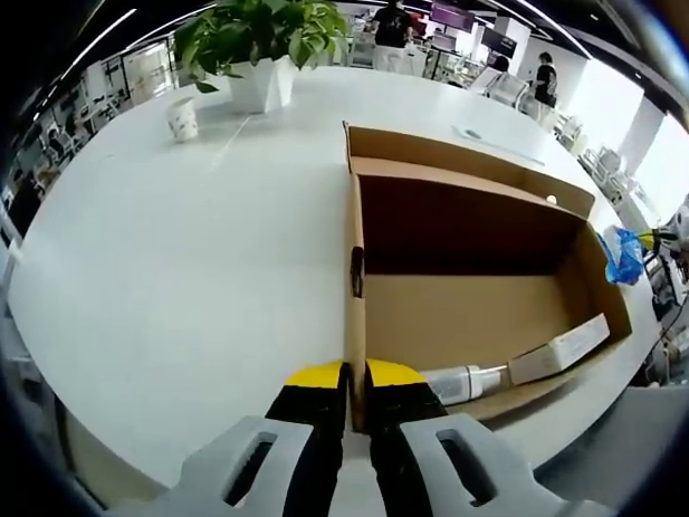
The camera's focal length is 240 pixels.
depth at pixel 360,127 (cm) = 26.4
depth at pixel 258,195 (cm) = 26.6
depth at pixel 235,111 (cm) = 42.8
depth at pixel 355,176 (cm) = 14.9
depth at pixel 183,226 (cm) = 23.6
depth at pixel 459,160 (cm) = 28.5
